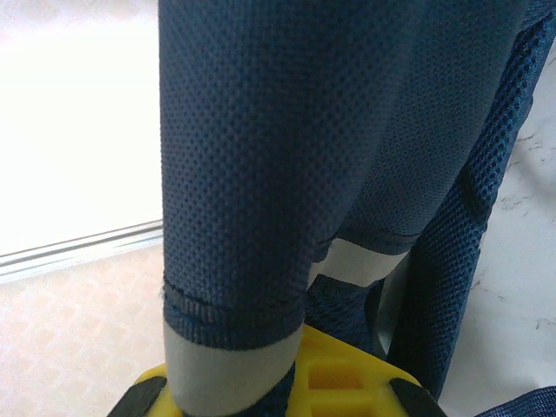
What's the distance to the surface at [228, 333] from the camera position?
Estimated at 2.1 in.
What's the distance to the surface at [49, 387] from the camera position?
Estimated at 21.9 in.
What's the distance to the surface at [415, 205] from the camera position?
Estimated at 3.2 in.
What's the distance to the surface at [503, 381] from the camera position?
Estimated at 8.8 in.
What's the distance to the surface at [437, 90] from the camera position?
Estimated at 2.6 in.
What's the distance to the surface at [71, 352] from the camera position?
Estimated at 23.1 in.
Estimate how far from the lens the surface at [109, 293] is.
I'd say 25.7 in.
